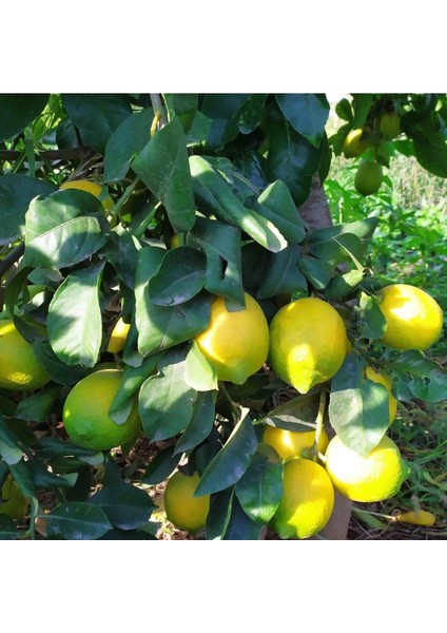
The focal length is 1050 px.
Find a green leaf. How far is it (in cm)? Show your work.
Position in the image: (169, 174)
Endpoints: (159, 131), (181, 230)
Size in pixels = sqrt((181 - 159)**2 + (230 - 131)**2) = 101 px
True size ~ 8.2 cm
Distance = focal length * true size / size in pixels = 1050 * 8.2 / 101 = 85.2 cm
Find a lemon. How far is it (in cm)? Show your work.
Position in the image: (307, 343)
Endpoints: (302, 392), (312, 298)
Size in pixels = sqrt((312 - 302)**2 + (392 - 298)**2) = 95 px
True size ~ 8.7 cm
Distance = focal length * true size / size in pixels = 1050 * 8.7 / 95 = 96.2 cm
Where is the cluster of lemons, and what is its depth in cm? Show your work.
Position in the image: (360, 146)
Endpoints: (358, 192), (385, 112)
Size in pixels = sqrt((385 - 358)**2 + (192 - 112)**2) = 84 px
True size ~ 15.4 cm
Distance = focal length * true size / size in pixels = 1050 * 15.4 / 84 = 192.5 cm
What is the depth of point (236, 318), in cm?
90.4
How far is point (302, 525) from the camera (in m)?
0.979
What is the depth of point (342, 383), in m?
0.986
